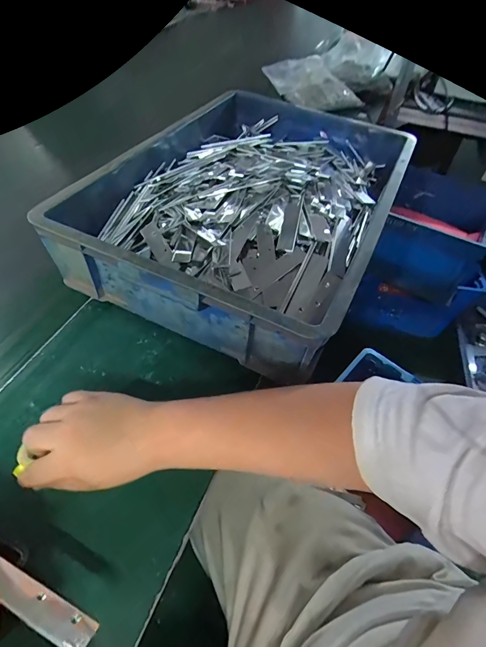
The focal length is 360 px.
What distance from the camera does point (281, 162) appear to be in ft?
2.238

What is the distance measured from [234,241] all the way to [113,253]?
187 mm

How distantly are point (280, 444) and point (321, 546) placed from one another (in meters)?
0.232

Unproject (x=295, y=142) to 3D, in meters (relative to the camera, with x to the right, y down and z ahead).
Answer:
(0.115, -0.397, 0.794)

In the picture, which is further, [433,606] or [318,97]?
[318,97]

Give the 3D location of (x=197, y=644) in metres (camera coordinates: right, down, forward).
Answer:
(-0.114, 0.798, 0.901)

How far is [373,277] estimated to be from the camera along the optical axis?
1.334 meters

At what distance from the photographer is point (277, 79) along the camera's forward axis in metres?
1.196

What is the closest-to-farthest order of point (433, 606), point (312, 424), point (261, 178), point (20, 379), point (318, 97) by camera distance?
1. point (312, 424)
2. point (433, 606)
3. point (20, 379)
4. point (261, 178)
5. point (318, 97)

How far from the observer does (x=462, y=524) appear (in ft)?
0.816

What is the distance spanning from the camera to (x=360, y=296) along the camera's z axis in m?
1.492

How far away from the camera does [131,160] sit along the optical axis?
1.928ft

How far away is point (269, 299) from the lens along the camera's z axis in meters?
0.523

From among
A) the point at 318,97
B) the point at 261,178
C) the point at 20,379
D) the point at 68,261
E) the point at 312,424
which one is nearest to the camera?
the point at 312,424

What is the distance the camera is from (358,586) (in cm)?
42.2

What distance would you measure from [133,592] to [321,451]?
0.700 ft

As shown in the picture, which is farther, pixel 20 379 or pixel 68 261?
pixel 68 261

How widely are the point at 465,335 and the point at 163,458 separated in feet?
4.757

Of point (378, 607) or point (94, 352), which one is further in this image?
point (94, 352)

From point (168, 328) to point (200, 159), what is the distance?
1.148 feet

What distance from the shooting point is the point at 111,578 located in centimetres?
33.6

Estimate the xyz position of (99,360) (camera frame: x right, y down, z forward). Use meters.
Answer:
(-0.194, 0.050, 0.489)

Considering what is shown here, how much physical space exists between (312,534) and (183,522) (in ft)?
0.665
